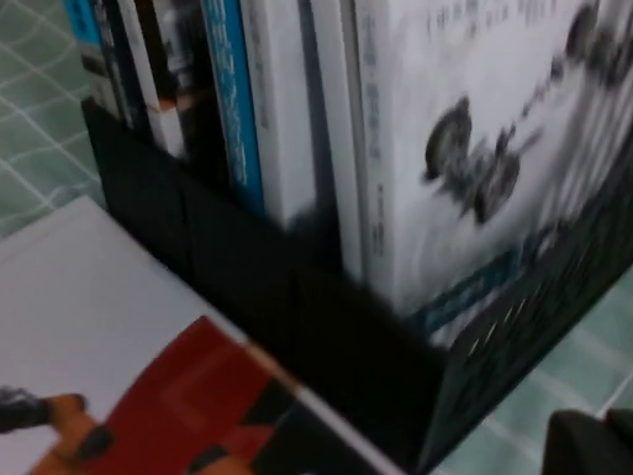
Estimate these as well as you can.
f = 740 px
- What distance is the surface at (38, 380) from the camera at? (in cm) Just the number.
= 35.0
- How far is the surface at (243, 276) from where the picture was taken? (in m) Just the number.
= 0.348
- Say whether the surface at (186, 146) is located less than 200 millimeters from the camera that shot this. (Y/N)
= N
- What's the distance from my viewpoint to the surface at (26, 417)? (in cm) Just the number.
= 33.4
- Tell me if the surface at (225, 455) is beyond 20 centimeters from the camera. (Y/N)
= Y
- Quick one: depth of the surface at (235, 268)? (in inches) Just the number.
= 13.8
